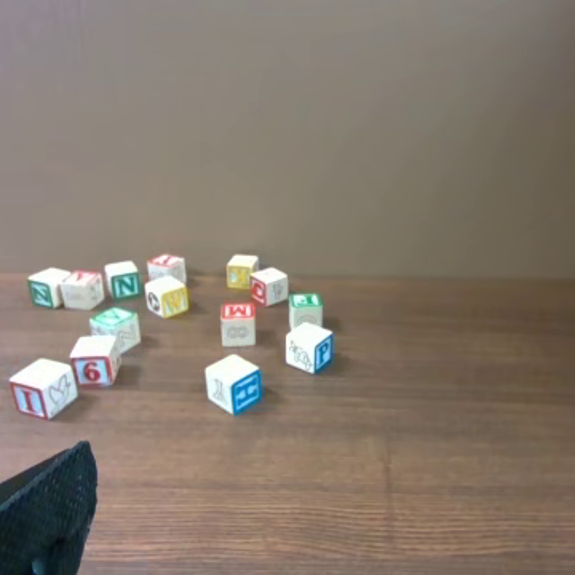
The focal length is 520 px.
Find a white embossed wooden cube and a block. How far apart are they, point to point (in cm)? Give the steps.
White embossed wooden cube: pixel (235, 312), depth ~ 48.4 cm
Block: pixel (232, 374), depth ~ 39.4 cm
Difference across the image ~ 4.6 cm
Depth difference = 48.4 - 39.4 = 9.0 cm
Straight-line distance = sqrt(difference across the image**2 + depth difference**2) = sqrt(4.6**2 + 9.0**2) = 10.1 cm
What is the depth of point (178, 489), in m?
0.328
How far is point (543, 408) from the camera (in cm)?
42.3
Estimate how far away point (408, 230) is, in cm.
62.8
